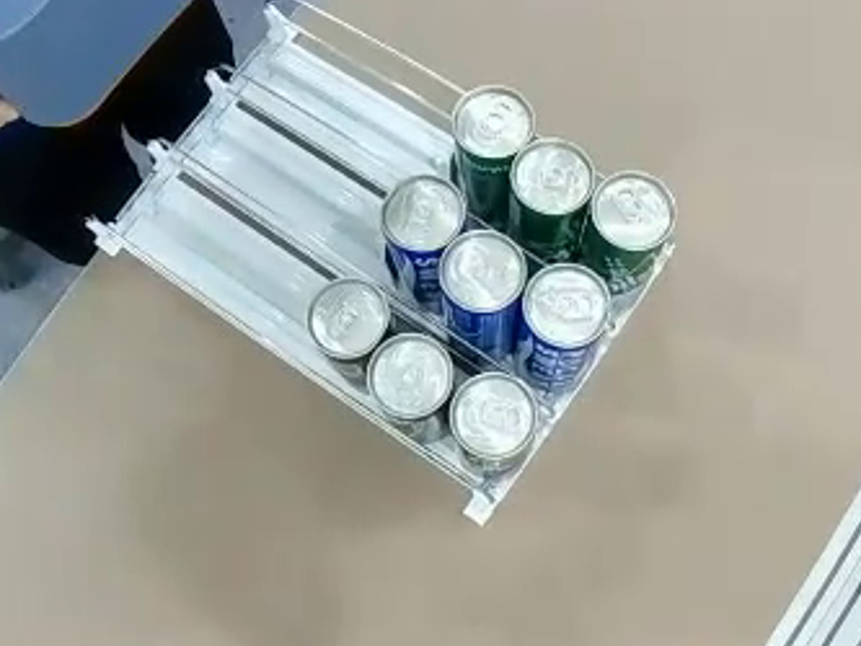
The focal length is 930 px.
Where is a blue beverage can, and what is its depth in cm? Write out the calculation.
Position in the image: (482, 275)
Edges: (443, 288), (517, 297)
Span in pixels = sqrt((517 - 443)^2 + (297 - 288)^2) = 75 px
Actual span ≈ 4.4 cm
Distance from the camera = focal length * actual span / span in pixels = 930 * 4.4 / 75 = 54.6 cm
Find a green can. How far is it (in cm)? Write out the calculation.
Position in the image: (632, 215)
Edges: (590, 221), (666, 246)
Span in pixels = sqrt((666 - 590)^2 + (246 - 221)^2) = 80 px
Actual span ≈ 4.9 cm
Distance from the camera = focal length * actual span / span in pixels = 930 * 4.9 / 80 = 57.0 cm
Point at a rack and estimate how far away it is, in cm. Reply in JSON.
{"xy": [257, 210], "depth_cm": 71.3}
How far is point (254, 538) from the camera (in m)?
0.668
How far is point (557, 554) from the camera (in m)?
0.648
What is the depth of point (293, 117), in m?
0.725
